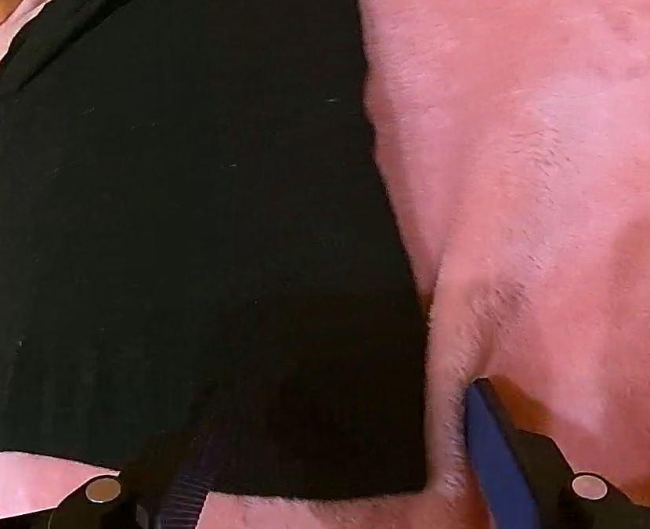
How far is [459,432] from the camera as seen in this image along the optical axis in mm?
111

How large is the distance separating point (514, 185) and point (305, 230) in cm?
6.7

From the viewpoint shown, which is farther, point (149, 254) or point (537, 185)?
point (149, 254)

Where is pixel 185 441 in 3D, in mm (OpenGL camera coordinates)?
(-29, -36, -92)

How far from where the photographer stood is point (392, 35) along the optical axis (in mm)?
170

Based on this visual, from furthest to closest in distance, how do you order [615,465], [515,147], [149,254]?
1. [149,254]
2. [515,147]
3. [615,465]

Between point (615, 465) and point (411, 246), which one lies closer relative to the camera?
point (615, 465)

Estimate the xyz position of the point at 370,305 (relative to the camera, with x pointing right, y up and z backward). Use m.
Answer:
(0.013, -0.012, -0.136)

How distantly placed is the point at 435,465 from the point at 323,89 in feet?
0.45

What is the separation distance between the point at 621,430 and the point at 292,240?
4.42 inches

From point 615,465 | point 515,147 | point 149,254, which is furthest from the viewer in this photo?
point 149,254

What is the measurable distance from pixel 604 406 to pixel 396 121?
0.358 ft

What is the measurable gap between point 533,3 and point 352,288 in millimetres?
125

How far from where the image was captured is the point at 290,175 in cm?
16.8

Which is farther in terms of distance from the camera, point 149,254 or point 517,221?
point 149,254

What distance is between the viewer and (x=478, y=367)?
0.11 m

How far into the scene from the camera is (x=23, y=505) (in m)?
0.18

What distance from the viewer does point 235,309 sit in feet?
0.51

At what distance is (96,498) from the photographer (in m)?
0.07

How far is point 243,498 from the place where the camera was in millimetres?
132

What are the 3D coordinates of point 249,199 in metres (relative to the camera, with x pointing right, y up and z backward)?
(-0.027, 0.023, -0.172)

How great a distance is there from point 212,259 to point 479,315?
0.317 feet

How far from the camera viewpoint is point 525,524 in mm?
68
